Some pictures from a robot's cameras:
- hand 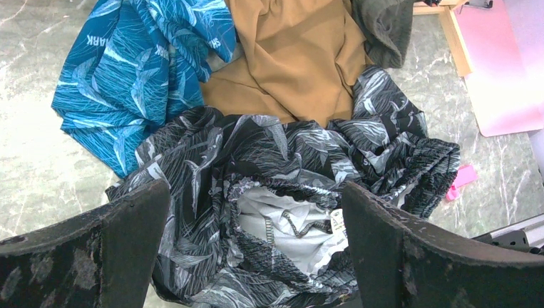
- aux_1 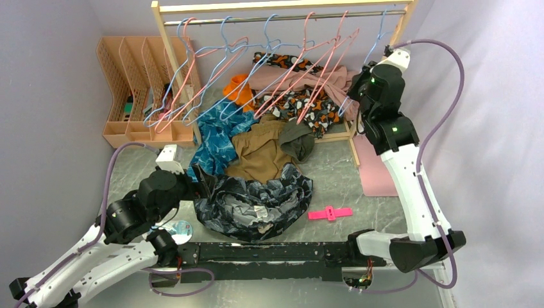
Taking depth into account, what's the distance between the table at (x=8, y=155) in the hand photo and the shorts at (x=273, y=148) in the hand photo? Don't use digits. twenty-six centimetres
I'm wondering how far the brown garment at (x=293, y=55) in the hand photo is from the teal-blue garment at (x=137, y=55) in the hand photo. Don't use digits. nineteen centimetres
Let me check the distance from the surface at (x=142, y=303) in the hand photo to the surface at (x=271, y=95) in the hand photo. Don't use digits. thirty centimetres
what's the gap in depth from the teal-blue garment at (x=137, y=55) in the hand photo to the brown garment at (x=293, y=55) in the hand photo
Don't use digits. eleven centimetres
